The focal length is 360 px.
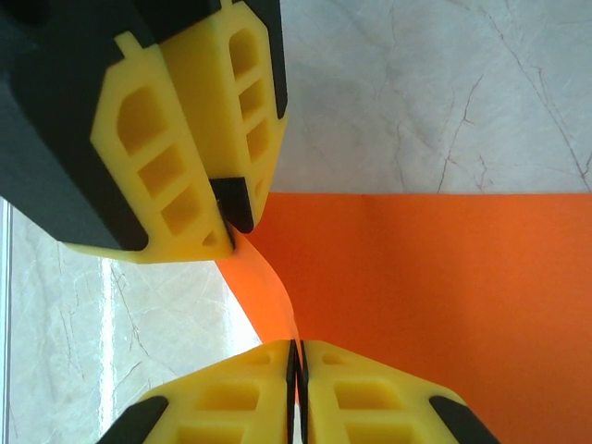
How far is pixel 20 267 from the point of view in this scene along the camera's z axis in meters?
0.190

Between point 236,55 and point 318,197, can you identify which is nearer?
point 236,55

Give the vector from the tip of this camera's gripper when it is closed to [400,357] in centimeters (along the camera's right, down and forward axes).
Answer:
(3.6, 1.1, 3.2)

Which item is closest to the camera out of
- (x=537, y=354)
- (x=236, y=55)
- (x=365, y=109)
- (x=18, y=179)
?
(x=18, y=179)

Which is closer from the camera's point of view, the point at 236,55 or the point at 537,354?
the point at 236,55

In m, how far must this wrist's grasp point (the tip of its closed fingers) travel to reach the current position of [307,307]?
0.045

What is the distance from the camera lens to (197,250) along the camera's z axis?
0.298ft

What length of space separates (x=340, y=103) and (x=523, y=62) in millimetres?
63

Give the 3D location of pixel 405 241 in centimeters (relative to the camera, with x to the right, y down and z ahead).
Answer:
(4.0, 0.7, 12.7)

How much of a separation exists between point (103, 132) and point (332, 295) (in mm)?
97

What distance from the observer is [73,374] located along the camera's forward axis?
172 mm

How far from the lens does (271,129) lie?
0.104m

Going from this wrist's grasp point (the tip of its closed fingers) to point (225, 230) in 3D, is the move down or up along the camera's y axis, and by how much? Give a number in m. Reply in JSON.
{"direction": "up", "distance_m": 0.033}

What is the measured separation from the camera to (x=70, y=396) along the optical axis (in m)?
0.171

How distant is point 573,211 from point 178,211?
11.7 cm

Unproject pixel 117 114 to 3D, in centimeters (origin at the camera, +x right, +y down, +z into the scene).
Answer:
(-2.9, -1.8, 6.0)

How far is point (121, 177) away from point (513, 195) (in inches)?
4.56

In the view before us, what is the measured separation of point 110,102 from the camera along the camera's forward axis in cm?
5.9

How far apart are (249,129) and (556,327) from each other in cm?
11.0

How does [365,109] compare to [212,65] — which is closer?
[212,65]

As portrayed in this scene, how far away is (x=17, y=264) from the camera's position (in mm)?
191

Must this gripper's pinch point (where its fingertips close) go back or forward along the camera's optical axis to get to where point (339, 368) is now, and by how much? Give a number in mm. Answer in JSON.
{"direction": "back", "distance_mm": 20}

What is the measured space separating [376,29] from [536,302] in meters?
0.112

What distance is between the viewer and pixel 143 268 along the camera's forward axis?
0.164 metres

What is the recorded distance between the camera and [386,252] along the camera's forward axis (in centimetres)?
12.9

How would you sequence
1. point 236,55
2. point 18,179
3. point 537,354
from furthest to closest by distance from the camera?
1. point 537,354
2. point 236,55
3. point 18,179

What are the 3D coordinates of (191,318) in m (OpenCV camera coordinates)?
(-0.043, 0.040, 0.154)
